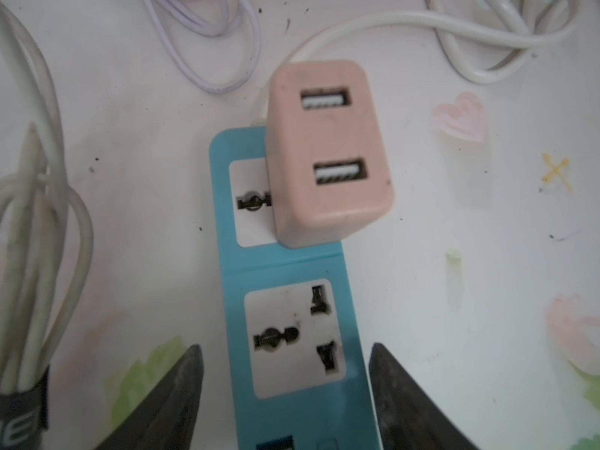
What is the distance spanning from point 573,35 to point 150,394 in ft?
1.074

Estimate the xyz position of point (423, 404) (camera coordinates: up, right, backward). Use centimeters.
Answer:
(-4.4, 3.3, -7.0)

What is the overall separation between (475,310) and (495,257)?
3.2cm

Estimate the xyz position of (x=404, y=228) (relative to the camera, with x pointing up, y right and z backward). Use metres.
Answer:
(-0.002, 0.058, -0.144)

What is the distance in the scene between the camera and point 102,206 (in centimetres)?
12.0

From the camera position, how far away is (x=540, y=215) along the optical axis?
0.160m

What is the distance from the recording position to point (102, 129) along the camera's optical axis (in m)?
0.127

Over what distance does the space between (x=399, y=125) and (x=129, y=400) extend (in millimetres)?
192

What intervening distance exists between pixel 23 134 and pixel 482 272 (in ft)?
0.827

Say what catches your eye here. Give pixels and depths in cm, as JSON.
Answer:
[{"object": "blue power strip", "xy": [287, 265], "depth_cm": 9.9}, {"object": "pink USB adapter", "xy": [330, 155], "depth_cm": 6.3}]

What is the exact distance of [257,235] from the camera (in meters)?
0.099

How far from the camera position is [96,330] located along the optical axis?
110mm

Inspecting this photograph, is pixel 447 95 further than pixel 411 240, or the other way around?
pixel 447 95

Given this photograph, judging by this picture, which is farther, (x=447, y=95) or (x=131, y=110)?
(x=447, y=95)

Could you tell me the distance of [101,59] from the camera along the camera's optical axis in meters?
0.134

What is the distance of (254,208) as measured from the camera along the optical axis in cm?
10.1

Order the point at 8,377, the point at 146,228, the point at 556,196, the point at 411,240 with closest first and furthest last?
the point at 8,377 < the point at 146,228 < the point at 411,240 < the point at 556,196

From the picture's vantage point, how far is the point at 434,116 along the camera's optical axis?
0.161 meters
